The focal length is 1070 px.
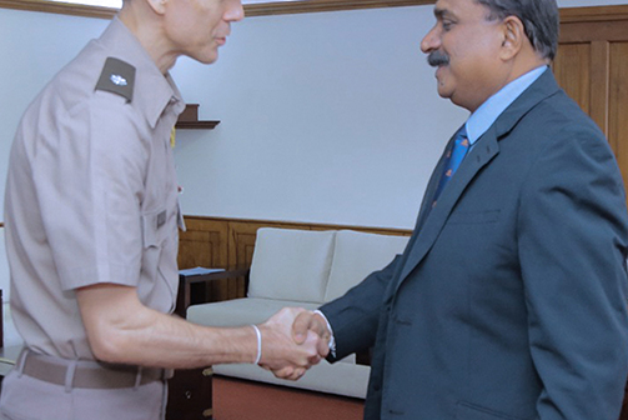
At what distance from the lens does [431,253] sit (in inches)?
69.5

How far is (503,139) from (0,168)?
6395 mm

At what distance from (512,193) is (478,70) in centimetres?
26

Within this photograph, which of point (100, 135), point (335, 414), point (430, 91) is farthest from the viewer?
point (430, 91)

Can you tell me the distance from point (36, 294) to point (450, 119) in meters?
5.78

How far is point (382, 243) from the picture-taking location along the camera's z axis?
6.86 metres

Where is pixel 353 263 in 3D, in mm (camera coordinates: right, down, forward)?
(260, 345, 6971)

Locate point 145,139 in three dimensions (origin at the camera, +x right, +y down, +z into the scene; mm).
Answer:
(-267, -112, 1699)

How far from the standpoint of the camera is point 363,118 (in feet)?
25.5

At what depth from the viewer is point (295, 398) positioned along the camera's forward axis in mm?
6500

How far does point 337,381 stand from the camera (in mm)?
6415

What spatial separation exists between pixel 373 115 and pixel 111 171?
242 inches

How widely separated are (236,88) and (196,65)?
1.70 feet

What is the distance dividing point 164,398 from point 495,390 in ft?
1.92

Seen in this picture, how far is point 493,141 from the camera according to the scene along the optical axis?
1.75 meters

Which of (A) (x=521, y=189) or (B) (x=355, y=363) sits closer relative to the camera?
(A) (x=521, y=189)

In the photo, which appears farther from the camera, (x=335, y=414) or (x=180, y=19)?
(x=335, y=414)

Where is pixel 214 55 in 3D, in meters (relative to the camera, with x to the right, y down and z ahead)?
(-0.18, -0.27, 1.91)

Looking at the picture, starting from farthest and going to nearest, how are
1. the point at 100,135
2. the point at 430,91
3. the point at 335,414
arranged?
1. the point at 430,91
2. the point at 335,414
3. the point at 100,135

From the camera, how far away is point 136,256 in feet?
5.44

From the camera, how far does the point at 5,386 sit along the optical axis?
1.82m

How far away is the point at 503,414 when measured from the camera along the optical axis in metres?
1.70
